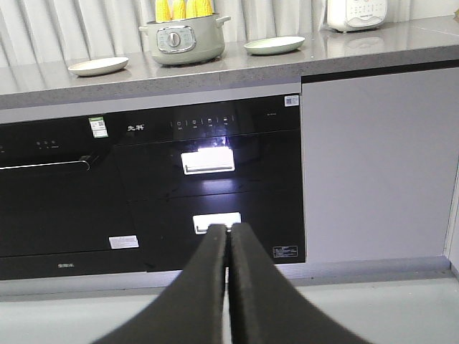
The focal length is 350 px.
Question: Compared to the pot seen at (193,39), is the white appliance seen at (346,14) more to the left or to the right in this photo? Answer in JSON.
Answer: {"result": "right"}

Question: Which side is the white appliance seen at (346,14) on compared to the corn seen at (160,11) in the image, right or left? Answer in JSON.
Answer: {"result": "right"}

